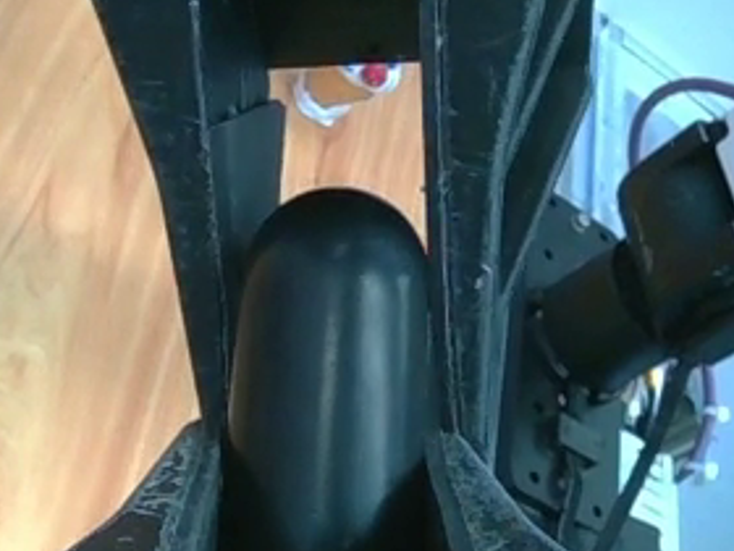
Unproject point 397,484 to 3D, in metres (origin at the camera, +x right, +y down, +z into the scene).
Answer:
(0.003, 0.023, 0.125)

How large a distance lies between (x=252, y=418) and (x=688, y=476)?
51.5cm

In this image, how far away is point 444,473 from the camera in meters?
0.125

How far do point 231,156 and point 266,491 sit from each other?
0.049m

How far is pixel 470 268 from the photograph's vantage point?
0.469ft

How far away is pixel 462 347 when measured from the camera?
0.475 ft

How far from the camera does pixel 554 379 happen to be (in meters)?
0.564

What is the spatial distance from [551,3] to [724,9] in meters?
0.681

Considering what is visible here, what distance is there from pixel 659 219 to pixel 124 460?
25.2 cm

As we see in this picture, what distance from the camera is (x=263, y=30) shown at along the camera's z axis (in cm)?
19.1

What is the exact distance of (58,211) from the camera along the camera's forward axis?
449mm

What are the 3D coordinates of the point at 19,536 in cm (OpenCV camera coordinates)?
(-11.7, 8.8, 37.4)

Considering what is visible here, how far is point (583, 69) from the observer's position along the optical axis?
187 millimetres

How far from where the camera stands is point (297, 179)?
1.769ft

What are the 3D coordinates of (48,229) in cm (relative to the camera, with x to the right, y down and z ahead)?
(-12.5, -1.8, 44.2)

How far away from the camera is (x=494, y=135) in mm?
141

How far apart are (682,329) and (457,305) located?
380mm

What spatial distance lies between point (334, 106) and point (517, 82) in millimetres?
429
